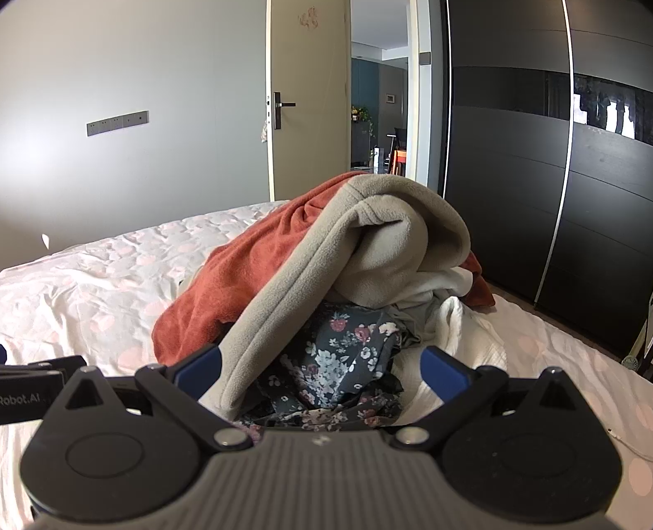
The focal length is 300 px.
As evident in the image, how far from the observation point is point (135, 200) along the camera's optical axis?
1.737 meters

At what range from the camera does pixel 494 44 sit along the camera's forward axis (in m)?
1.153

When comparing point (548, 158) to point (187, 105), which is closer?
point (548, 158)

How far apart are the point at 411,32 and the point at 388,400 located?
204.6 cm

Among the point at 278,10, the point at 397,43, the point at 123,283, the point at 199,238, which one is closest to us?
the point at 123,283

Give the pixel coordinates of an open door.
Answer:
(309, 99)

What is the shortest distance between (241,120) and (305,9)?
99.8 cm

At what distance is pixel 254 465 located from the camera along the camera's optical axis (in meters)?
0.046

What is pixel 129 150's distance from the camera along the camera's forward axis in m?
1.608

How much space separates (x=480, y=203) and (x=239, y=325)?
167.8cm

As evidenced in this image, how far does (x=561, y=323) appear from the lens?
130.3 cm

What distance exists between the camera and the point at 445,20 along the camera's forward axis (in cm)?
133.9

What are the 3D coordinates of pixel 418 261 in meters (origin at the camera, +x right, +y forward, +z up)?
(0.116, 0.374, 0.005)

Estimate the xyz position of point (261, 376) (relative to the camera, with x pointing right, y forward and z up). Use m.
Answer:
(-0.089, 0.396, -0.154)

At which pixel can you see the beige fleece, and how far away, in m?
[328, 285], 0.349 m

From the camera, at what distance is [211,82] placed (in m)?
1.705

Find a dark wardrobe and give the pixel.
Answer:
[534, 181]

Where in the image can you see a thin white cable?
[614,435]

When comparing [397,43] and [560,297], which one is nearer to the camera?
[560,297]

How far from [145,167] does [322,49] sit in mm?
1525

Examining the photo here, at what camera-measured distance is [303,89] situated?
1.899 meters
